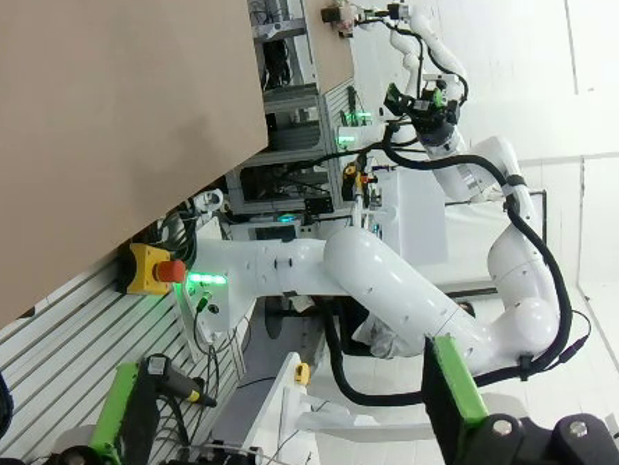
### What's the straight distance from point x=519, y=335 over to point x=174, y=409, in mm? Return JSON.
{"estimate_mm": 629}

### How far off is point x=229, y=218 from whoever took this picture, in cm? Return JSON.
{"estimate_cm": 286.5}

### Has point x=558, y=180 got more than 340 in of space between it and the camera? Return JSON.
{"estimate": false}

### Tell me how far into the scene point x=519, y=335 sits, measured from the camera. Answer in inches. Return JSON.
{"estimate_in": 31.3}

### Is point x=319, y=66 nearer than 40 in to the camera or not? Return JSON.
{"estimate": false}

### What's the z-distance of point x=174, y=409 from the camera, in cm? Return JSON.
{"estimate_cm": 89.0}

